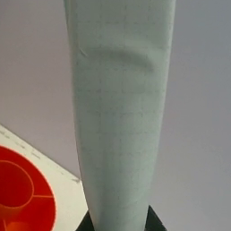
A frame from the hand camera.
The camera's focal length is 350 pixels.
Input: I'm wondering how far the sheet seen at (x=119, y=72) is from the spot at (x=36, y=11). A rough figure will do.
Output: My estimate is 454 millimetres.
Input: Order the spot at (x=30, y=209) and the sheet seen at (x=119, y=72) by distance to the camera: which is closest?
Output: The sheet seen at (x=119, y=72) is the nearer one.
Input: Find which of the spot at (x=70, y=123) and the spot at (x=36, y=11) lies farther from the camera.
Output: The spot at (x=70, y=123).
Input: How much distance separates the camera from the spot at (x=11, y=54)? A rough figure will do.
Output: The camera is 538 millimetres from the spot at (x=11, y=54).
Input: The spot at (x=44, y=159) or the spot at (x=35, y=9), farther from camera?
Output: The farther one is the spot at (x=44, y=159).
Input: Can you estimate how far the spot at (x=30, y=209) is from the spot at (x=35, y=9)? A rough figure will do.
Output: My estimate is 269 millimetres.
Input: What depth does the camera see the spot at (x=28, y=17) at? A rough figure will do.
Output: 505 millimetres.
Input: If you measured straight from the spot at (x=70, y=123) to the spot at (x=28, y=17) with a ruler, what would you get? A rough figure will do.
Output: I'd say 173 millimetres.
